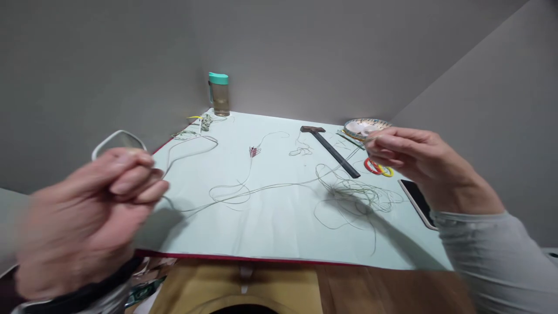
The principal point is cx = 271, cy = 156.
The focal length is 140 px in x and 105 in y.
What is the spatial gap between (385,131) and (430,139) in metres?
0.051

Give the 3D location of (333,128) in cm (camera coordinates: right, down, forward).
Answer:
(27.7, -16.7, 61.6)

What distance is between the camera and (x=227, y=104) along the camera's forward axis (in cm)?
53.9

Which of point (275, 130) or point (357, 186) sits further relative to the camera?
point (275, 130)

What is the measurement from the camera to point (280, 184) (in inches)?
12.91

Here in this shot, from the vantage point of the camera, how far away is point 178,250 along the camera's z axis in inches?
7.99

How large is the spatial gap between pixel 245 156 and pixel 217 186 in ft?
0.418

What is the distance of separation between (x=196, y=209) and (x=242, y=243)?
0.113 m

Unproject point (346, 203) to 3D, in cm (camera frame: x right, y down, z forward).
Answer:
(17.1, 14.3, 31.8)

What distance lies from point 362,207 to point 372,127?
0.455m

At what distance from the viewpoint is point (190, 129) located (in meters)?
0.446

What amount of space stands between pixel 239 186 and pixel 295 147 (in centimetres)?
25.2

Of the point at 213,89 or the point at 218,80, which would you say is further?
the point at 213,89

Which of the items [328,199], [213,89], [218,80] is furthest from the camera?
[213,89]

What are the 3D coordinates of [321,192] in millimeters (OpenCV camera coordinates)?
(120, 113, 331)

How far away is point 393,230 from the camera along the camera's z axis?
283 mm

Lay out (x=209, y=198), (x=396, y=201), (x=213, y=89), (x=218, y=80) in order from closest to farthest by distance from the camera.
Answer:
(x=209, y=198), (x=396, y=201), (x=218, y=80), (x=213, y=89)

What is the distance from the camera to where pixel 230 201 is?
0.276 meters

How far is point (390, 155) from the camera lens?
0.621 feet

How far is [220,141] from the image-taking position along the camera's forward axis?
1.394ft

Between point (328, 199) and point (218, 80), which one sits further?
point (218, 80)

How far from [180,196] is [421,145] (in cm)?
38.7

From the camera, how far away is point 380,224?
0.950 feet
